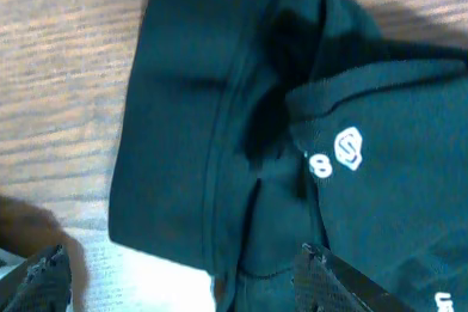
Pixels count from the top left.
### Which half of the picture would contain the logo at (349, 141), right or left, after a flip that keeps the top and bottom edges where they are?
Options: left | right
left

### Measuring sideways from the logo, which edge of the frame, right or left, could a ruler reach in the shortest distance?
Options: left | right
right

